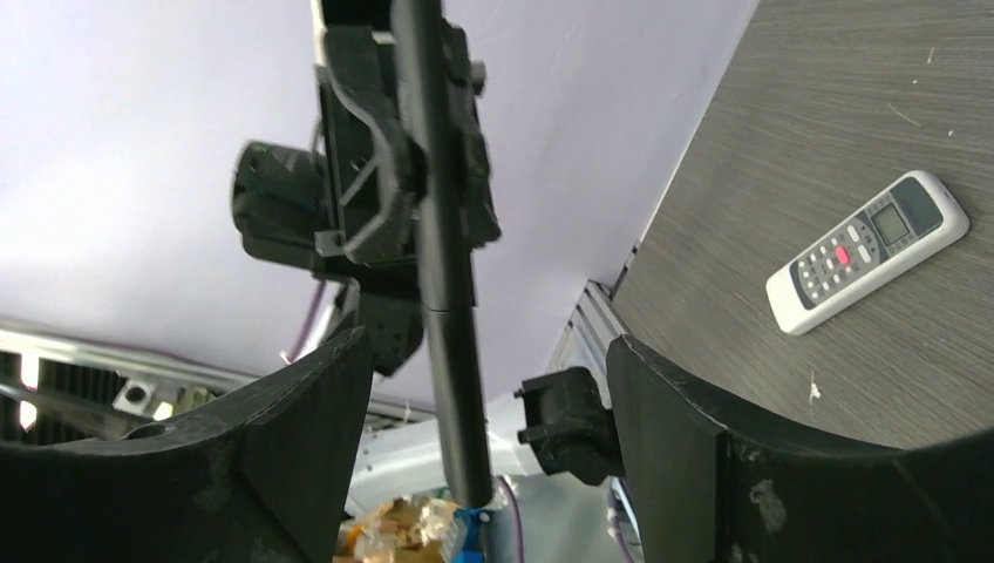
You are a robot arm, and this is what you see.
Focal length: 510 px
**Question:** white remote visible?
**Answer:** Yep.

